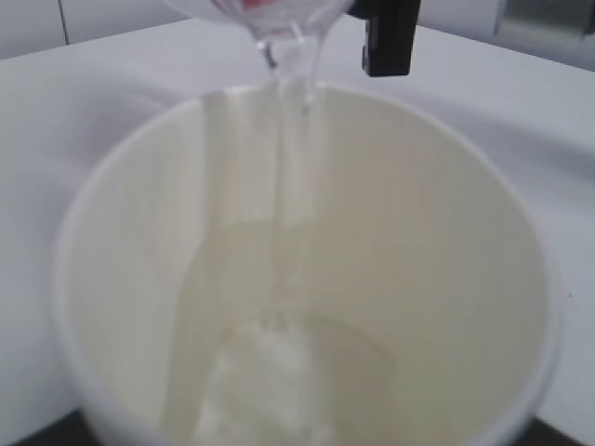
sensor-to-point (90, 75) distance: 36.0 centimeters
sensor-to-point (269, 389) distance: 14.6 centimeters
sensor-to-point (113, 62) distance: 38.9 centimeters
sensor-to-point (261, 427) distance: 13.8 centimeters
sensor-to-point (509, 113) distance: 38.9 centimeters
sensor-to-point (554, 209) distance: 27.0 centimeters
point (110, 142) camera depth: 27.8 centimeters
